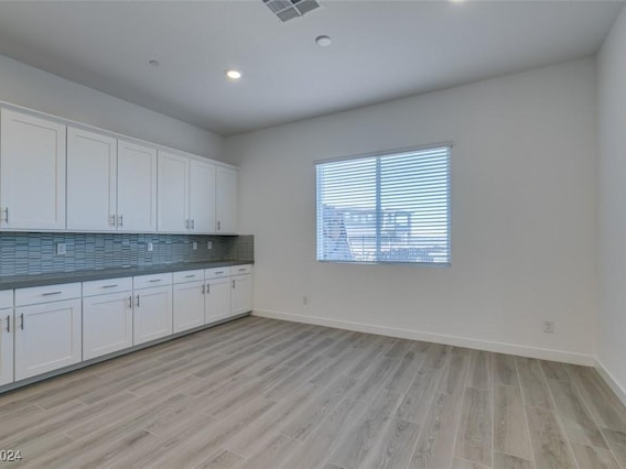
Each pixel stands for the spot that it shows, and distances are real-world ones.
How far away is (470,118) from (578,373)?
8.88ft

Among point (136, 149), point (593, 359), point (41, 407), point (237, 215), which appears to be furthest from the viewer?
point (237, 215)

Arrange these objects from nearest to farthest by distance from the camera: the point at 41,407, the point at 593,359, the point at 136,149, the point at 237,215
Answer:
the point at 41,407 → the point at 593,359 → the point at 136,149 → the point at 237,215

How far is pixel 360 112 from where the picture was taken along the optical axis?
166 inches

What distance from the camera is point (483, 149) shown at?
3.47m

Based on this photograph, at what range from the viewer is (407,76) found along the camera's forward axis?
11.0ft

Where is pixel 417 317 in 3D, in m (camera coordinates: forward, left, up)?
(3.81, -1.25, -1.00)

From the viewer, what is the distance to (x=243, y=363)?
123 inches

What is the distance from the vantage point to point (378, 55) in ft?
9.76

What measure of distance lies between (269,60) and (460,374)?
3.42 metres

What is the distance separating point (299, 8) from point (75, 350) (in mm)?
3478

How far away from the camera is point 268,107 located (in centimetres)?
418

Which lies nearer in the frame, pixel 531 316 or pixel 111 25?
pixel 111 25

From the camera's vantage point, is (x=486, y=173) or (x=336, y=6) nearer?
(x=336, y=6)

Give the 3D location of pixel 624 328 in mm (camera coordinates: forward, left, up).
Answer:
(2373, -2321, -702)

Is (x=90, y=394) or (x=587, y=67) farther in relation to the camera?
(x=587, y=67)

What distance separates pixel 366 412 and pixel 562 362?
2199 millimetres

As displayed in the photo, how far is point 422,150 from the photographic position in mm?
3790

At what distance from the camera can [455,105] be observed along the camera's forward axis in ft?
11.8

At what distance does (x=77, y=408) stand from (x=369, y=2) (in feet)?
11.9

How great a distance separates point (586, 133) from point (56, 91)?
17.5ft

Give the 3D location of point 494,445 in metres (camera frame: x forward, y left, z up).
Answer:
(1.89, -1.08, -1.26)

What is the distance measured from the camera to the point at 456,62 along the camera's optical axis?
3.08 m
